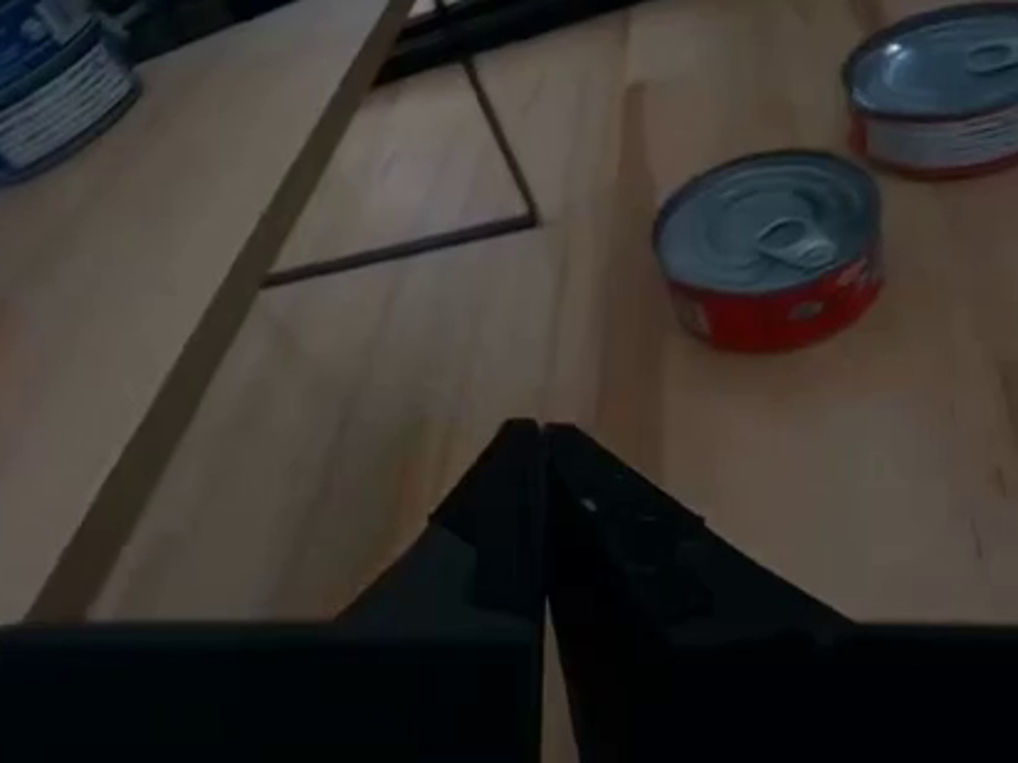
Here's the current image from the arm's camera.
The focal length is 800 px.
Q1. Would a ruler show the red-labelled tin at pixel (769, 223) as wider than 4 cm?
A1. yes

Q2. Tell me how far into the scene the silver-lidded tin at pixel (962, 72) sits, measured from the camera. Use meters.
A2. About 0.324 m.

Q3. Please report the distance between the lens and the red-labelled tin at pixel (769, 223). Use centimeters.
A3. The depth is 30.7 cm.

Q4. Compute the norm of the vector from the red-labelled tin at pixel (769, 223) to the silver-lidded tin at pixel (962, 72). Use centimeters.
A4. About 10.9 cm.

